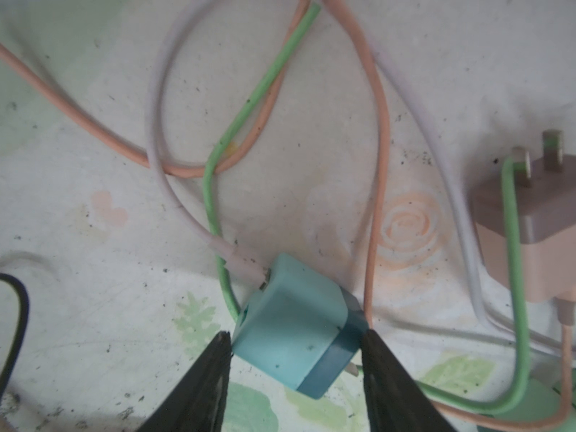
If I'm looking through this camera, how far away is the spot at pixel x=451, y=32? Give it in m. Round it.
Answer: 0.09 meters
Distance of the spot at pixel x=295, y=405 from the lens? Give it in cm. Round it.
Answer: 14 centimeters
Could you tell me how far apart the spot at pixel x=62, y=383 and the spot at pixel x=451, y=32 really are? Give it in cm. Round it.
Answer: 24 centimeters
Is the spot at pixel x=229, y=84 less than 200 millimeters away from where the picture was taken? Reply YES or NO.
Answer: YES
